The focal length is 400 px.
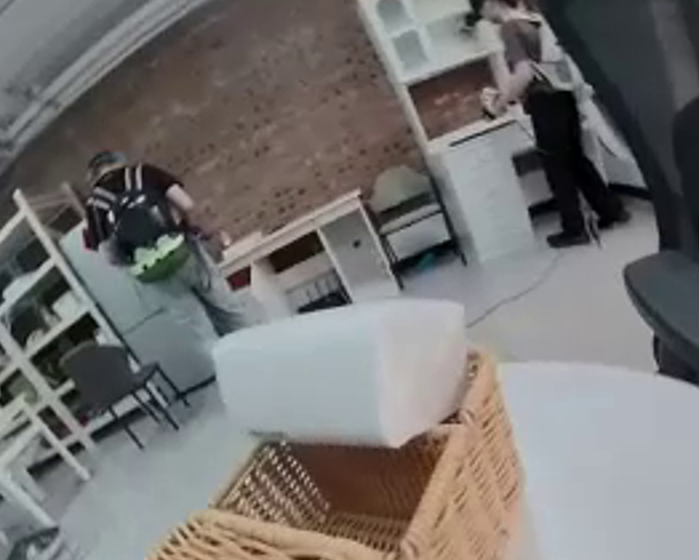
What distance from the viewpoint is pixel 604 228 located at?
8.322 ft

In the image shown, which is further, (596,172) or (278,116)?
(278,116)

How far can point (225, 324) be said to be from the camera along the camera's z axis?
2381 millimetres

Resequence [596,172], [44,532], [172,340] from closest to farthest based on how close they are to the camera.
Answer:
[44,532] < [596,172] < [172,340]

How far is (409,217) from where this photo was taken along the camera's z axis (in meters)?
2.95

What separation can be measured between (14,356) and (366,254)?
10.643 ft

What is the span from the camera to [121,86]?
10.171 feet

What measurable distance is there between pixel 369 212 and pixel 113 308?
2.08 meters

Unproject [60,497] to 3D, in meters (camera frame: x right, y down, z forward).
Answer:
(-2.334, 1.582, 2.398)

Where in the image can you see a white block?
(340, 374)

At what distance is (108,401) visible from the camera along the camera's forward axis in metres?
2.32

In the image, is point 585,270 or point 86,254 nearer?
point 585,270

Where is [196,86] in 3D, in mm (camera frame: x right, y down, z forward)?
(-1158, -1584, 3130)

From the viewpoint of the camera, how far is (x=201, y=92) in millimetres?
3142

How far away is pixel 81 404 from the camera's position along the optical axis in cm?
338.1

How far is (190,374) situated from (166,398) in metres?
0.34

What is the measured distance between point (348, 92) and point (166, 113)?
4.673 feet

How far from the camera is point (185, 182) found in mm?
3307
